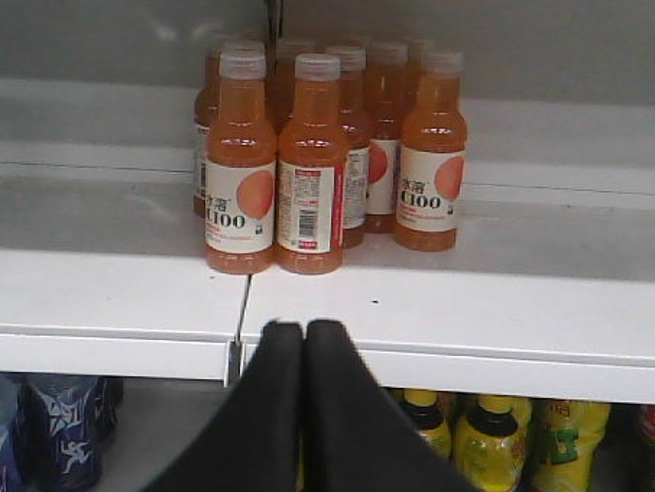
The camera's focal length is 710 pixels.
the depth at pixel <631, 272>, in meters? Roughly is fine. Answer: approx. 0.71m
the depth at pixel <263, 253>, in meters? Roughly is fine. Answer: approx. 0.66m
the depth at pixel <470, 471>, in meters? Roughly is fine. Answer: approx. 0.69m
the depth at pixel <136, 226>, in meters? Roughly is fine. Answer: approx. 0.74m
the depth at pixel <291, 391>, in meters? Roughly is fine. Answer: approx. 0.09m
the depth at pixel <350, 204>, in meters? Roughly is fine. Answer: approx. 0.70m
